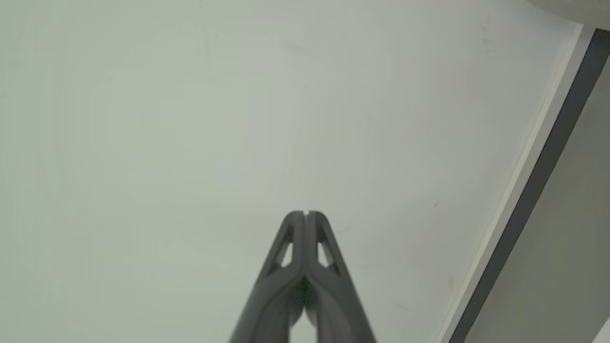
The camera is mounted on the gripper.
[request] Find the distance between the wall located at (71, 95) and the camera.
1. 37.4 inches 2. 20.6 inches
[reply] 2. 20.6 inches
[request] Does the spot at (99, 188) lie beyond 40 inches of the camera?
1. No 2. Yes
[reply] 1. No
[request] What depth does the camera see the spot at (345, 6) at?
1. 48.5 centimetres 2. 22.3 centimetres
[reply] 1. 48.5 centimetres
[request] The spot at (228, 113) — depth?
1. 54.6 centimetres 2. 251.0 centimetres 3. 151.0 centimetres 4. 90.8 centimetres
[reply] 1. 54.6 centimetres
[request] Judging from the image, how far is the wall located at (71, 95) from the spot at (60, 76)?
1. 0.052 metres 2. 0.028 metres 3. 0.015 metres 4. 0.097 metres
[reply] 2. 0.028 metres
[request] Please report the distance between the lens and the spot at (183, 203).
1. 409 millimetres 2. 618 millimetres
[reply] 2. 618 millimetres
